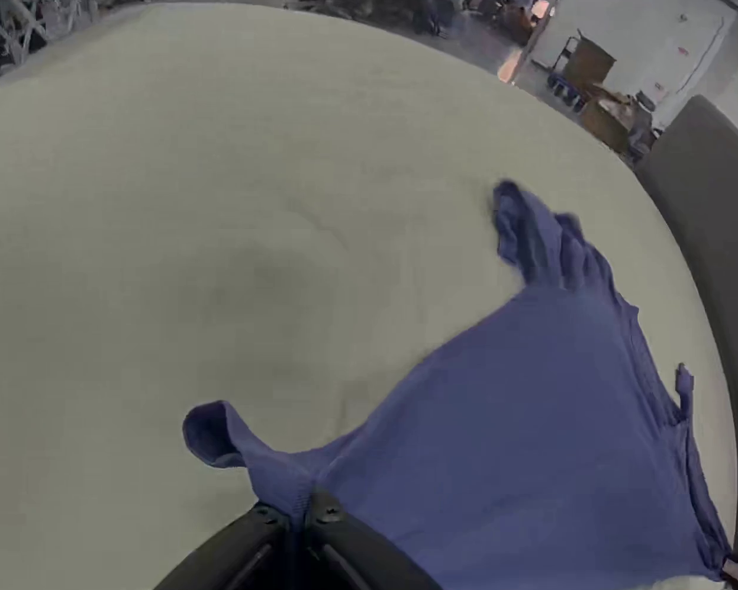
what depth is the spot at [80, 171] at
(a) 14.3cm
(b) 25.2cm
b
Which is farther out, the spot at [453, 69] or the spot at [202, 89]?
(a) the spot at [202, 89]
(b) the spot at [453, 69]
b
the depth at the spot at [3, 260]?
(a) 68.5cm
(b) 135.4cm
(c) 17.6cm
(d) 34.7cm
c
